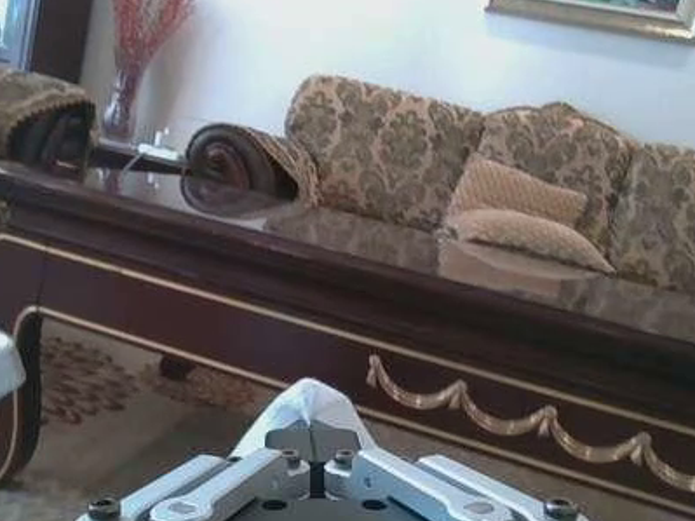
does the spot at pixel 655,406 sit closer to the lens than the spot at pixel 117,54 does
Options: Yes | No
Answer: Yes
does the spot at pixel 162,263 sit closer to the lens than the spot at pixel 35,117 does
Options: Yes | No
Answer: Yes
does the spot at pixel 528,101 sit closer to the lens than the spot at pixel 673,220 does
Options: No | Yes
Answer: No
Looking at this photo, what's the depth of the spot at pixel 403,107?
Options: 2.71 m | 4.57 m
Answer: 2.71 m
